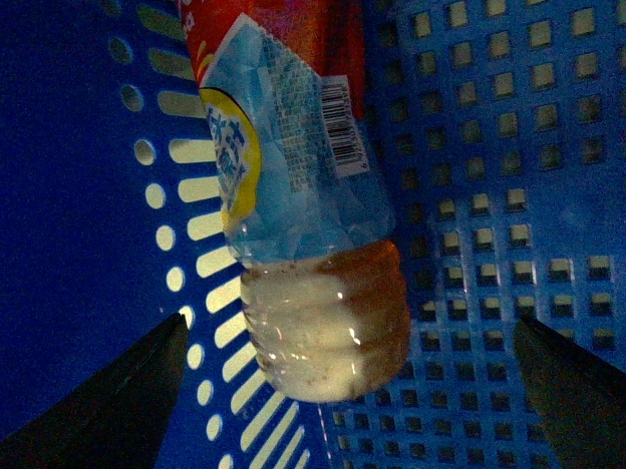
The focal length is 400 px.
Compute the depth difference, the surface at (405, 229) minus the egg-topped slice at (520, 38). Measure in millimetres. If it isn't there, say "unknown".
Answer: unknown
